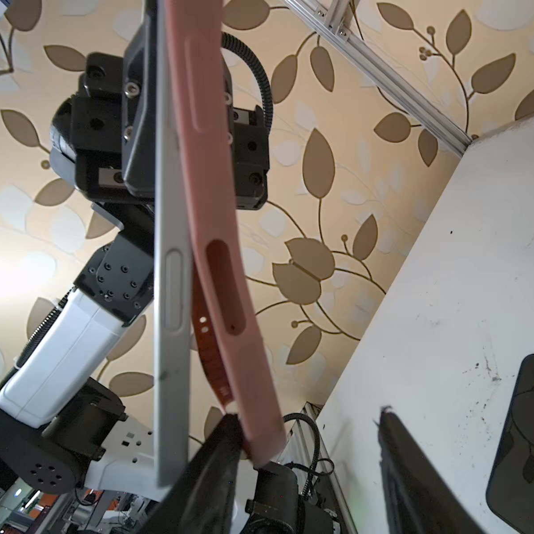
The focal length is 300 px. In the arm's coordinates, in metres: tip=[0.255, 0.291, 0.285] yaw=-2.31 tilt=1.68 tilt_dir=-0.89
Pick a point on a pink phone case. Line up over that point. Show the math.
Pink phone case: pixel (254, 397)
Where the gripper would land: (305, 431)
Error right in the picture: about 0.005 m (measured in the arm's xy plane; from this camera angle, the point appears left of the landing spot)
Error up in the picture: about -0.005 m (measured in the arm's xy plane; from this camera angle, the point appears above the landing spot)
Picture right, in the arm's axes = (cos(yaw), sin(yaw)) = (cos(-2.31), sin(-2.31)) = (-0.674, -0.739)
Picture up, in the arm's axes = (-sin(yaw), cos(yaw)) = (0.739, -0.674)
Move = error right * picture right + error up * picture up = 0.005 * (-0.674, -0.739) + (-0.005) * (0.739, -0.674) = (-0.007, 0.000) m
Goal = tip + move = (0.255, 0.291) + (-0.007, 0.000) = (0.248, 0.291) m
Length of the move = sqrt((-0.007)^2 + 0.000^2) = 0.007 m
Already lined up (within 0.02 m)? 0.007 < 0.02, so yes
